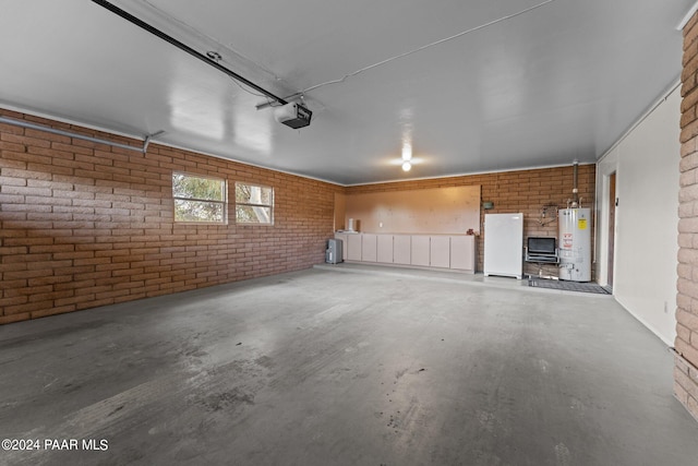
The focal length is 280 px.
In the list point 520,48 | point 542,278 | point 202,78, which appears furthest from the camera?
point 542,278

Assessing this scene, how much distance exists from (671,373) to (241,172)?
733 centimetres

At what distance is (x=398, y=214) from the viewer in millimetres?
8977

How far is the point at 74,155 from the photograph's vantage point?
4180mm

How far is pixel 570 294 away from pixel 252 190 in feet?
23.4

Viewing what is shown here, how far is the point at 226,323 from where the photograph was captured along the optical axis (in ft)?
12.1

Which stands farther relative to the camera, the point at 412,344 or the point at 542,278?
the point at 542,278

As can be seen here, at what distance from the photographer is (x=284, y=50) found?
2.40 m

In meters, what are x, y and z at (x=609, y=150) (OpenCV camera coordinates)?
(4.93, -1.57, 5.25)

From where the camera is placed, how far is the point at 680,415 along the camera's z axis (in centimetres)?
189

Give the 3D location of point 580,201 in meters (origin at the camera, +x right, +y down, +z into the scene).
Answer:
(5.33, -0.73, 6.37)

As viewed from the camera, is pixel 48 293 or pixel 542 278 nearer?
pixel 48 293

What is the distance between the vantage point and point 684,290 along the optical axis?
2002 mm

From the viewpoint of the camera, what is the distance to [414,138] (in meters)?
4.78

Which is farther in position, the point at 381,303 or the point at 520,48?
the point at 381,303

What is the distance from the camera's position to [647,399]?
2051 mm

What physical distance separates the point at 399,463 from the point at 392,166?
20.5ft

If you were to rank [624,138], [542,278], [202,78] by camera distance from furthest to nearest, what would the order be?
[542,278]
[624,138]
[202,78]

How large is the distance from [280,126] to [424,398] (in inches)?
154

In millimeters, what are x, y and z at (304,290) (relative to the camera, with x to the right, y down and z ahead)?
(-892, 1168, 5594)

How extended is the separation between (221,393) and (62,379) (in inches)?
56.8

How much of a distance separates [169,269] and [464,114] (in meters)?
5.70

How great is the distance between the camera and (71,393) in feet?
6.98
